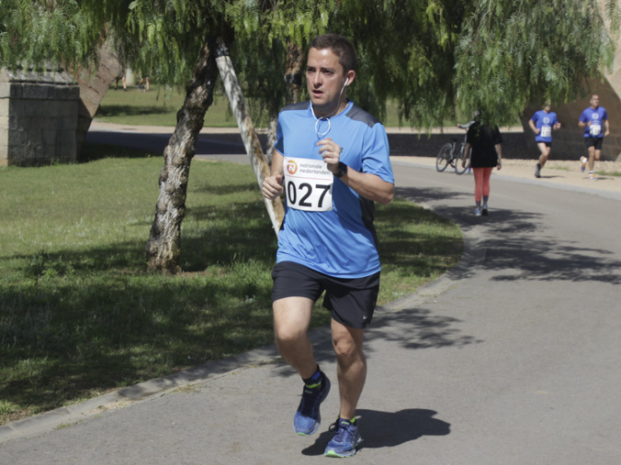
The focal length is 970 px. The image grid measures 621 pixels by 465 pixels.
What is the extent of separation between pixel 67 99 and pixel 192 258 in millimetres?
13976

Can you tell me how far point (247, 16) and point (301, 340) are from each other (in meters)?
4.77

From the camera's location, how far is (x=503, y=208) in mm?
16703

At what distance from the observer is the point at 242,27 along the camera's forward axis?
8.70 m

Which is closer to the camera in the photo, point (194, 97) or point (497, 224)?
point (194, 97)

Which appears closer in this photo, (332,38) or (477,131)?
(332,38)

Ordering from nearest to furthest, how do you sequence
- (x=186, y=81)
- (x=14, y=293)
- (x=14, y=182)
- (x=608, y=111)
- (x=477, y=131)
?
(x=14, y=293) < (x=186, y=81) < (x=477, y=131) < (x=14, y=182) < (x=608, y=111)

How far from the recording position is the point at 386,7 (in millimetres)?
9256

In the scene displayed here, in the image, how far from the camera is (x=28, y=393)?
18.5ft

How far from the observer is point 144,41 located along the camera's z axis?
31.3ft

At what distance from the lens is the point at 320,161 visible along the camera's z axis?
443 centimetres

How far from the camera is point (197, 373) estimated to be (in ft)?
20.2

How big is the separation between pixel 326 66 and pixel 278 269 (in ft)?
3.17

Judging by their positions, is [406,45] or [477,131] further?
[477,131]

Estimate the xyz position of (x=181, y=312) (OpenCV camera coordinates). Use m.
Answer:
(-1.04, 0.65, 7.86)

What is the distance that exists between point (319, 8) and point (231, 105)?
1428 mm

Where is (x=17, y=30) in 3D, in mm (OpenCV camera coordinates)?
(-2485, -1717, 8296)

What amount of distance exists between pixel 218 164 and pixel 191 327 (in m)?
17.2

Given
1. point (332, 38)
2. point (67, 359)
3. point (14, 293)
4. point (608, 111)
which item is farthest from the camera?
point (608, 111)

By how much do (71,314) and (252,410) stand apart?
2.72 metres

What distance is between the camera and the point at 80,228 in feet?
41.7

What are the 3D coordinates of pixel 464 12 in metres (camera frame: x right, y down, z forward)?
(1.52, -2.17, 9.52)

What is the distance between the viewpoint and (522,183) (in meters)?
21.5
